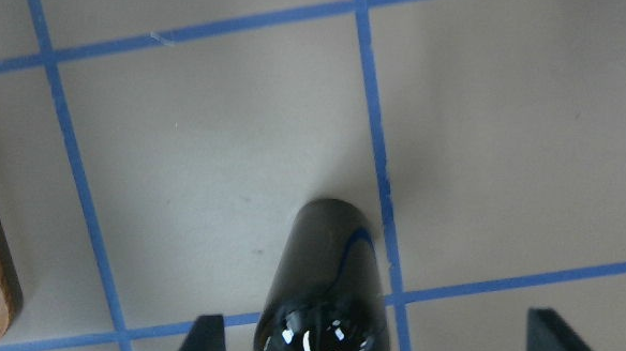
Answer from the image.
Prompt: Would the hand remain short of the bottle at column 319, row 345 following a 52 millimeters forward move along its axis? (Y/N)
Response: Y

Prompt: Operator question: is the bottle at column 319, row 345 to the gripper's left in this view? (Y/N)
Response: Y

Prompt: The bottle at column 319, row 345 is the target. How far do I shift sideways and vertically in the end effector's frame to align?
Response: left by 20 millimeters; down by 49 millimeters

